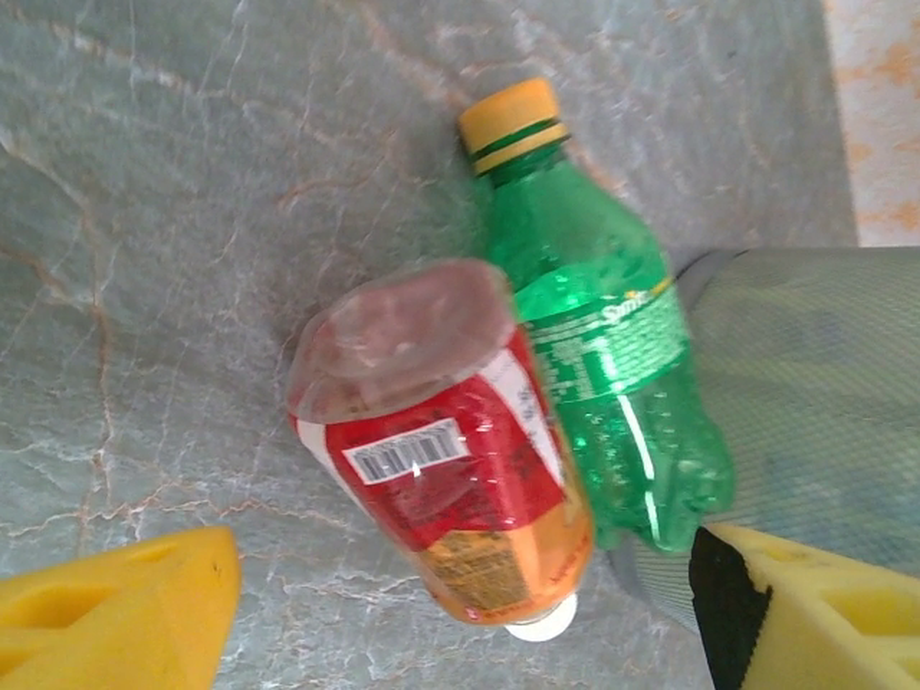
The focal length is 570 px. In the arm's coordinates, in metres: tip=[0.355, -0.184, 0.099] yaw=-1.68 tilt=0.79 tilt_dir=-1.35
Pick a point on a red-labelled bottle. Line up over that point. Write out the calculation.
Red-labelled bottle: at (439, 482)
Spot straight below the gripper: (321, 472)
Offset right in the image: about 0.021 m
Offset up in the image: about -0.004 m
Image right, in the arm's axes = (cos(yaw), sin(yaw)) = (cos(-1.68), sin(-1.68)) = (-0.109, -0.994)
Image up, in the arm's axes = (-sin(yaw), cos(yaw)) = (0.994, -0.109)
Move = offset right * image right + offset up * image up = 0.021 * (-0.109, -0.994) + (-0.004) * (0.994, -0.109) = (-0.006, -0.020) m
Target = tip + move = (0.355, -0.184) + (-0.006, -0.020) = (0.349, -0.204) m
Distance to move = sqrt((-0.006)^2 + (-0.020)^2) = 0.021 m
Lined up already (within 0.02 m)? 0.021 >= 0.02, so no
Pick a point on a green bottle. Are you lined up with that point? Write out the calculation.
Green bottle: at (610, 358)
Spot straight below the gripper: (321, 472)
Offset right in the image: about 0.087 m
Offset up in the image: about 0.014 m
Image right, in the arm's axes = (cos(yaw), sin(yaw)) = (cos(-1.68), sin(-1.68)) = (-0.109, -0.994)
Image up, in the arm's axes = (-sin(yaw), cos(yaw)) = (0.994, -0.109)
Move = offset right * image right + offset up * image up = 0.087 * (-0.109, -0.994) + 0.014 * (0.994, -0.109) = (0.004, -0.088) m
Target = tip + move = (0.355, -0.184) + (0.004, -0.088) = (0.359, -0.272) m
Distance to move = sqrt(0.004^2 + (-0.088)^2) = 0.088 m
Lined up (within 0.02 m)? 0.088 >= 0.02, so no
